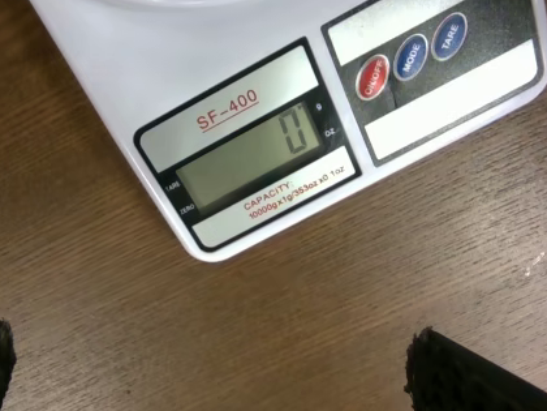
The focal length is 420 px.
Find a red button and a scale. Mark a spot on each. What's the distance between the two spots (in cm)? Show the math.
Red button: at (371, 77), depth ≈ 14.8 cm
Scale: at (283, 77), depth ≈ 14.5 cm
Gap in the image plane ≈ 3.2 cm
Depth gap = 14.8 − 14.5 = 0.3 cm
Straight-line distance = √(gap in the image plane² + depth gap²) = √(3.2² + 0.3²) = 3.2 cm
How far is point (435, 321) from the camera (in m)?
0.20
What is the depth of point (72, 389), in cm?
20.1
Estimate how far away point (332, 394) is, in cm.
20.8
